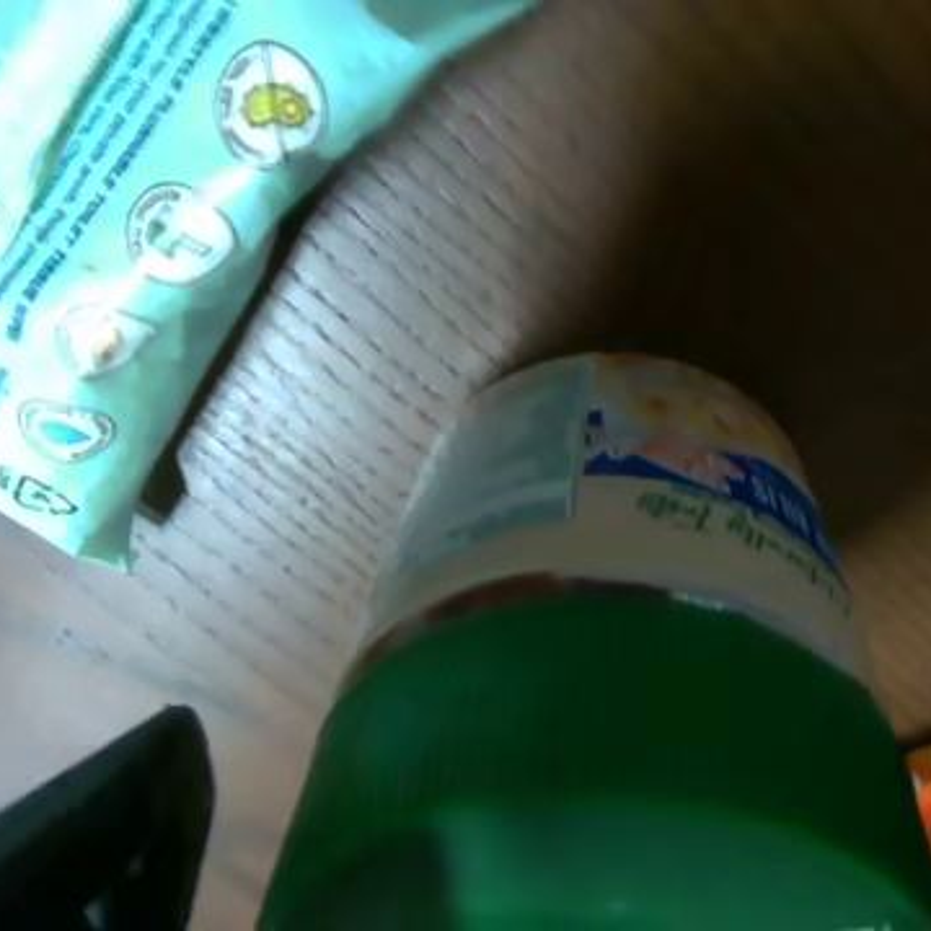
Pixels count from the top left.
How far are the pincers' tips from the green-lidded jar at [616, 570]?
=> around 2.9 cm
